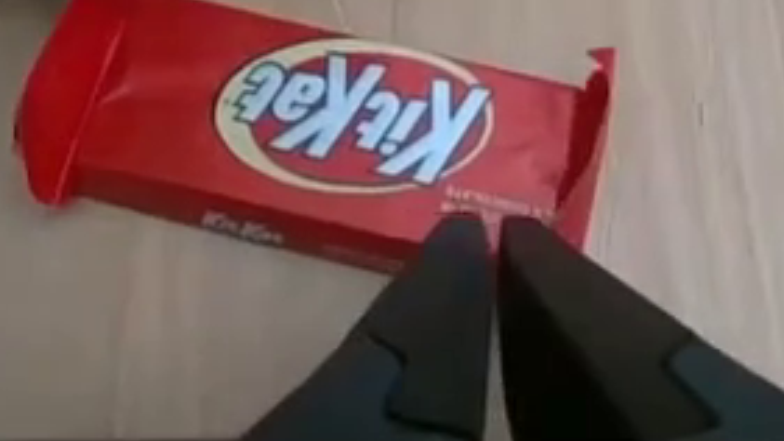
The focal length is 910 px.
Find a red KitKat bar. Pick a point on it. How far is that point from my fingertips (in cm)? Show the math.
Where the fingertips would meet: pixel (504, 251), depth ≈ 10.9 cm
Red KitKat bar: pixel (280, 132), depth ≈ 11.9 cm
Forward = object depth - fingertip depth = 11.9 - 10.9 = 1.0 cm
Right of the fingertips ≈ -2.9 cm
Down from the fingertips ≈ -1.4 cm
Distance = sqrt(forward^2 + right^2 + down^2) = sqrt(1.0^2 + (-2.9)^2 + (-1.4)^2) = 3.4 cm
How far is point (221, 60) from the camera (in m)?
0.123
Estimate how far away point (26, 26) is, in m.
0.136
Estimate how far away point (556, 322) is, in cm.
7.8
